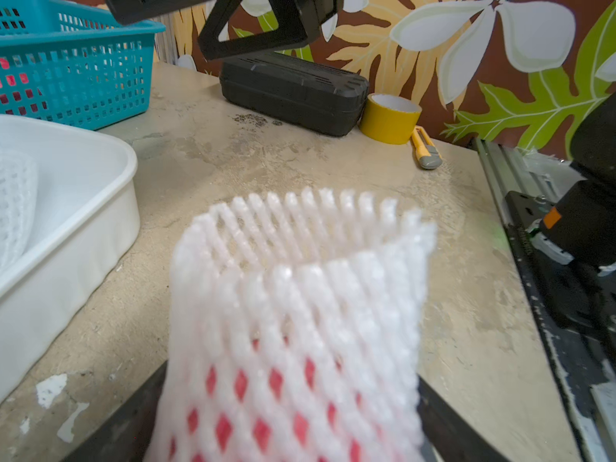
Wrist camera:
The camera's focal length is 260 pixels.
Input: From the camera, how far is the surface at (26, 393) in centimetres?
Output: 12.3
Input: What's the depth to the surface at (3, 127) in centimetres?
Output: 18.6
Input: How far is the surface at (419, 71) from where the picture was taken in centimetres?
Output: 50.0
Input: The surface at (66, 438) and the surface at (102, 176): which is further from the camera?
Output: surface at (102, 176)
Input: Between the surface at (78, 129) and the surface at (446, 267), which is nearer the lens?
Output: surface at (78, 129)
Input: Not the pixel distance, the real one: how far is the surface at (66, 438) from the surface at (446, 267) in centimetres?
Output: 28.9
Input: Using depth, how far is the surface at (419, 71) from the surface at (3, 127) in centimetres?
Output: 58.4
